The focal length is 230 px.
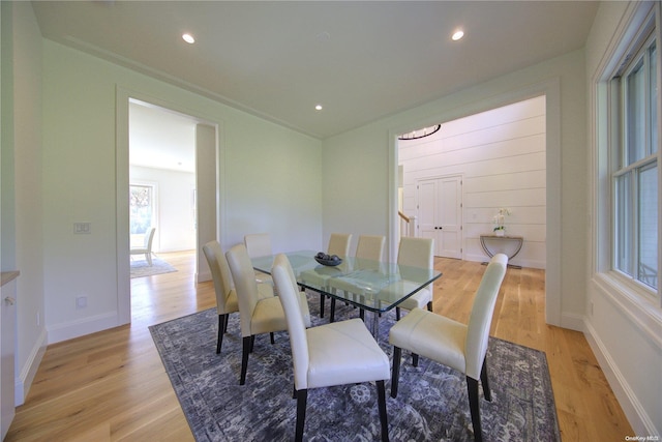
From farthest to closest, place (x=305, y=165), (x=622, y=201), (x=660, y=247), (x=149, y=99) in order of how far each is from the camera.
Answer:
(x=305, y=165), (x=149, y=99), (x=622, y=201), (x=660, y=247)

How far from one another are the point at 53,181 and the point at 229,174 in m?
1.70

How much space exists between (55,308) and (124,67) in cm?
253

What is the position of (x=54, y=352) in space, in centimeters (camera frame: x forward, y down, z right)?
(198, 113, -239)

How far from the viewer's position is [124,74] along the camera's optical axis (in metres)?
2.49

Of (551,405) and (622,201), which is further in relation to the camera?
(622,201)

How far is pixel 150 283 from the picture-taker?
402cm

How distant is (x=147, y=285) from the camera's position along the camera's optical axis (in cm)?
389

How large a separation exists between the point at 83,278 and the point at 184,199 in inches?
252

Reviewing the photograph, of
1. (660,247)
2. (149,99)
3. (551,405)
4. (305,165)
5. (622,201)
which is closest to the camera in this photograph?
(660,247)

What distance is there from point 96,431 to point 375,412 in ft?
5.09

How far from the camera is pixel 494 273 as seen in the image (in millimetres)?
1158

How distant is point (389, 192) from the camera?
12.5 ft

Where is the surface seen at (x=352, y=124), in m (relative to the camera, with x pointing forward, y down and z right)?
(4.09, -1.72, 0.38)

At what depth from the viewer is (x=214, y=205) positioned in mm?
4309

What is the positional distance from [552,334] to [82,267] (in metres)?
4.67

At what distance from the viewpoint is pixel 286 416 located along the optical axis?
4.36 ft

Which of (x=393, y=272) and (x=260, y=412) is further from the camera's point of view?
(x=393, y=272)

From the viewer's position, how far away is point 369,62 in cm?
242

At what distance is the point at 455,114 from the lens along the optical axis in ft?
9.85

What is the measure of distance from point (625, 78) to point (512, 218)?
405cm

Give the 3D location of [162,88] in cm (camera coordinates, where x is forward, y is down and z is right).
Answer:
(274, -158, -201)

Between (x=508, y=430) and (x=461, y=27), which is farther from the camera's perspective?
(x=461, y=27)
